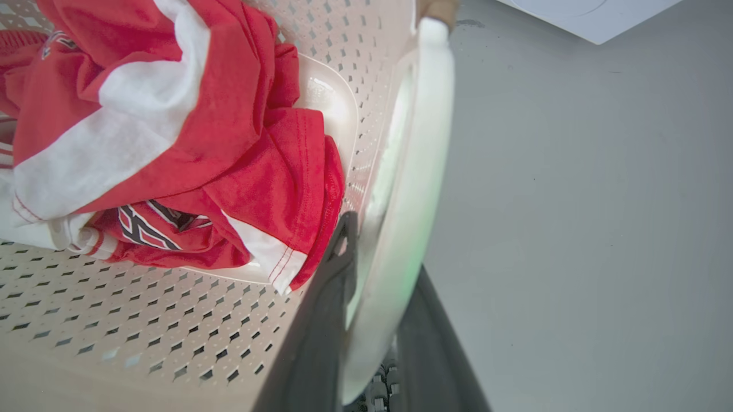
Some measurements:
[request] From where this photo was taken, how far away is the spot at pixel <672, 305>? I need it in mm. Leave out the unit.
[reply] 400
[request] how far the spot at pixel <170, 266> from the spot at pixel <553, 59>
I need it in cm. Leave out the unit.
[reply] 52.3
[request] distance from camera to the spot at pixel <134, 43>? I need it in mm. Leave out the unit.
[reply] 163
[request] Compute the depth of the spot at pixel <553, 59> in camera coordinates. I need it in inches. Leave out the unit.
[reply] 15.4
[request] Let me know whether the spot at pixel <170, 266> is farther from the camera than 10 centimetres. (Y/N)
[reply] Y
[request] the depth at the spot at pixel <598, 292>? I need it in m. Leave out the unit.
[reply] 0.406
